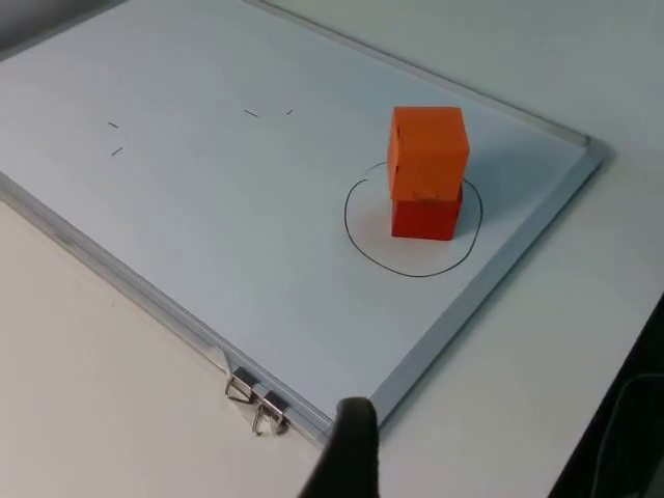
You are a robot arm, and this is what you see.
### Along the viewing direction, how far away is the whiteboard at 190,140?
Roughly 61.5 centimeters.

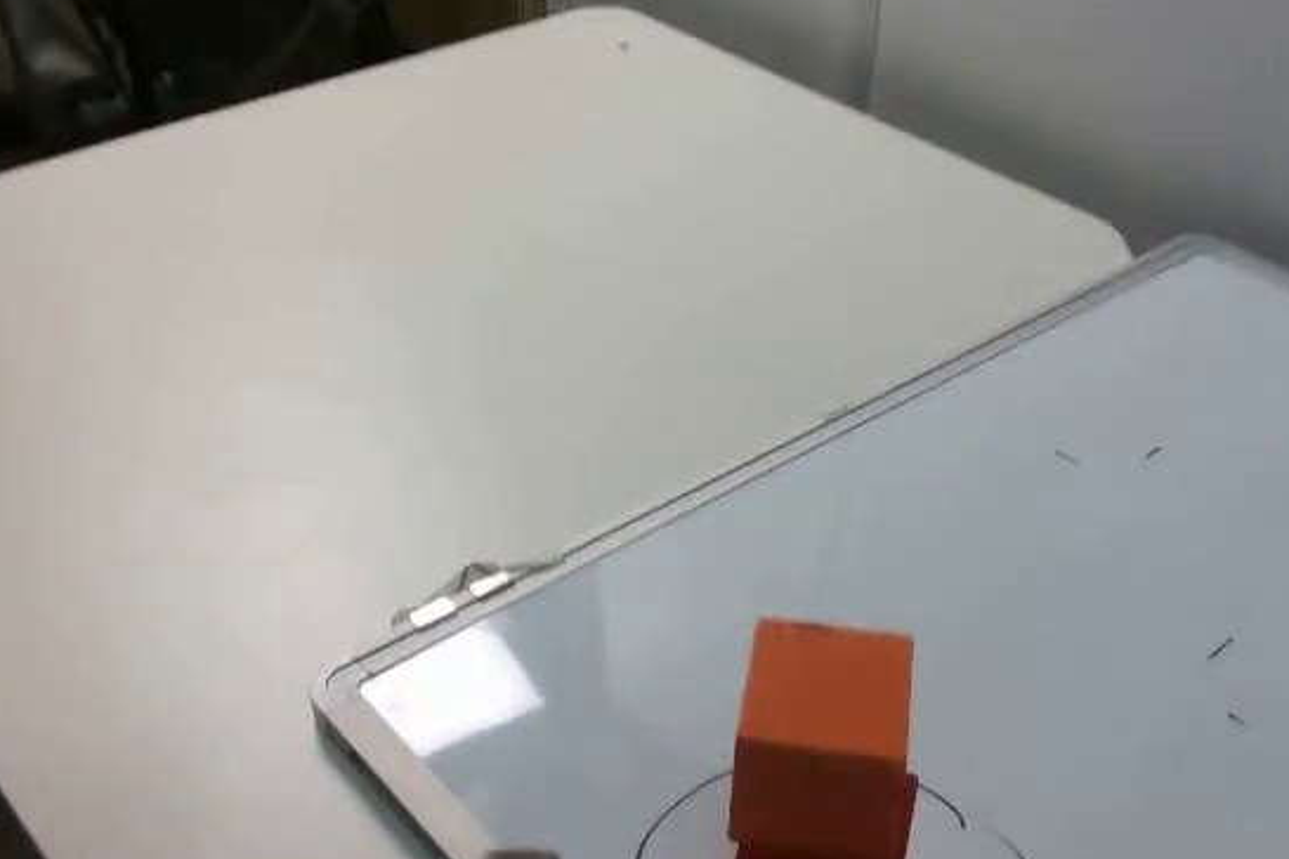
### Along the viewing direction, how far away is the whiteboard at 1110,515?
Roughly 65.2 centimeters.

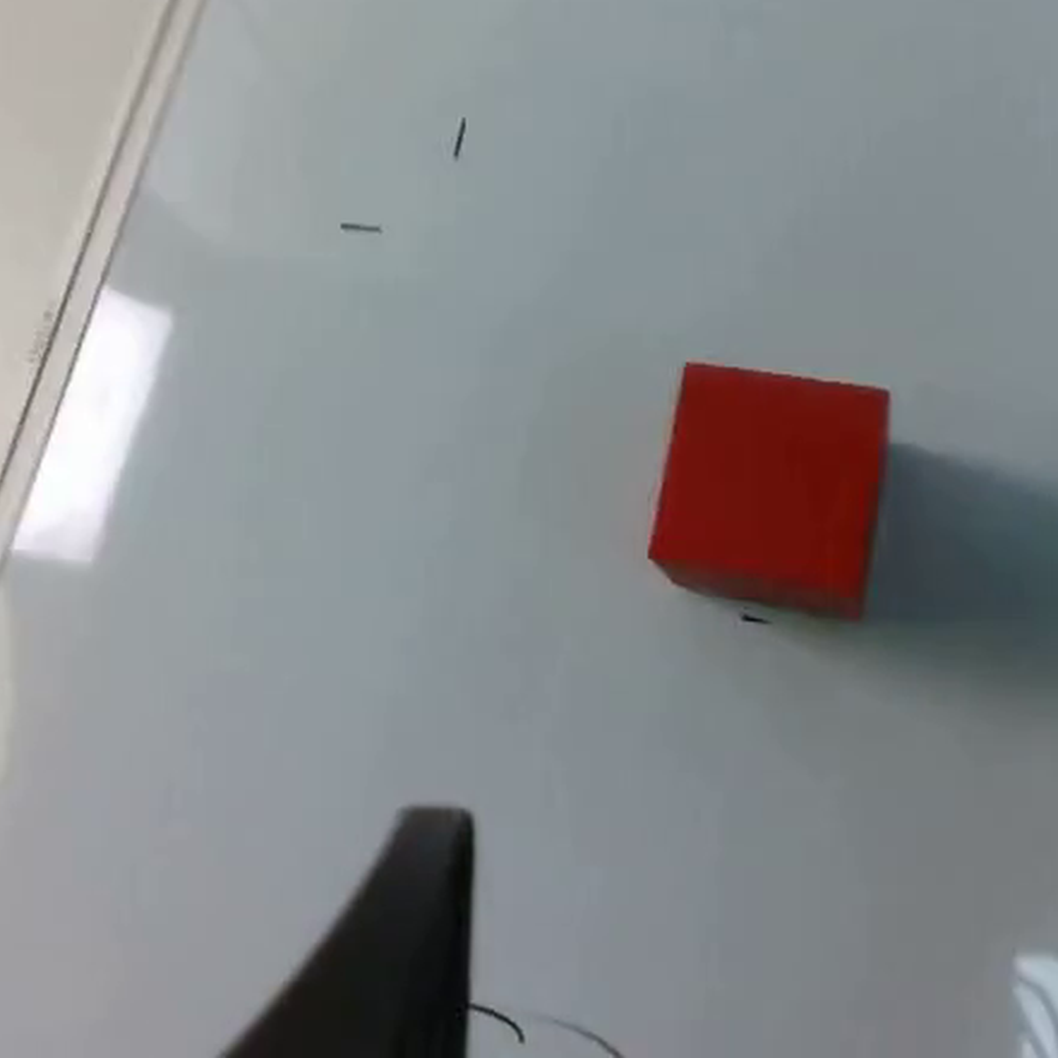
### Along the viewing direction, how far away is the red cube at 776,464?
Roughly 33.7 centimeters.

